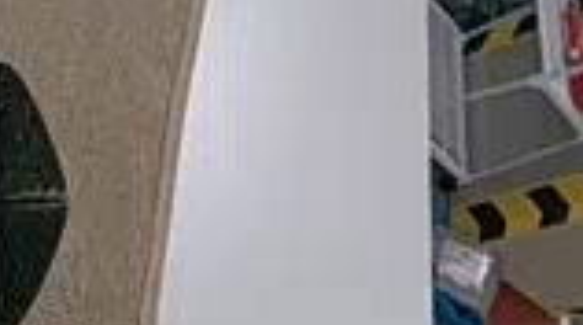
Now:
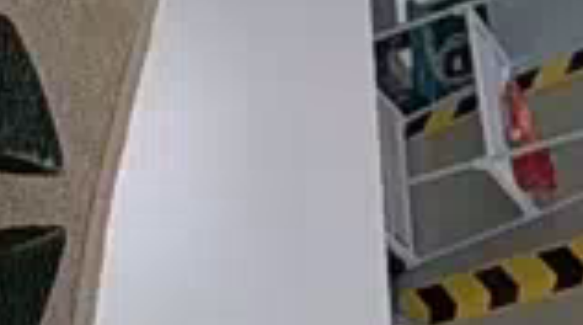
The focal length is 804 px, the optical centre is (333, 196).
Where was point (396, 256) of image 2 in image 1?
[448, 172]
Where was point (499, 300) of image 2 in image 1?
[549, 220]
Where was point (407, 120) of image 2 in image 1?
[466, 36]
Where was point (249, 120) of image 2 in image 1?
[302, 0]
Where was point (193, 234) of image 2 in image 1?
[249, 97]
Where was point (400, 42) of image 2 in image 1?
out of view
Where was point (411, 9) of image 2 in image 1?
out of view
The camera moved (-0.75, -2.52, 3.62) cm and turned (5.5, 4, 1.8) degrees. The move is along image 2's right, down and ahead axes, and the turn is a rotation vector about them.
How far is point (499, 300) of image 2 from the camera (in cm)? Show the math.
In image 1: (549, 220)
Lens distortion: small
Corrected for the turn = (549, 220) rotated by (-5.5, -4, -1.8) degrees = (493, 291)
Parallax in y = 291 - 300 = -9 px, too small to triangulate
Depth ≈ 223.9 cm
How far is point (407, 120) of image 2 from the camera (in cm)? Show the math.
In image 1: (466, 36)
Lens distortion: small
Corrected for the turn = (466, 36) rotated by (-5.5, -4, -1.8) degrees = (404, 113)
Parallax in y = 113 - 120 = -7 px, too small to triangulate
Depth ≈ 267.0 cm
